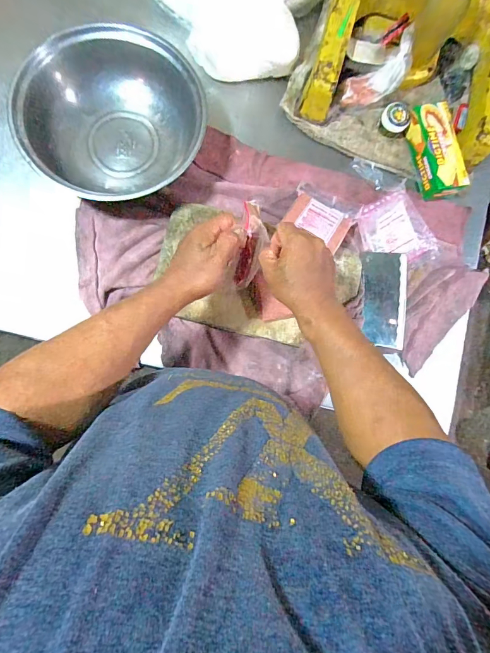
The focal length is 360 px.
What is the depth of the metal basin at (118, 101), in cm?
56.5
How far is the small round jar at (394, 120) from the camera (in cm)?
66.4
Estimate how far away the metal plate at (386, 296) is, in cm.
64.4
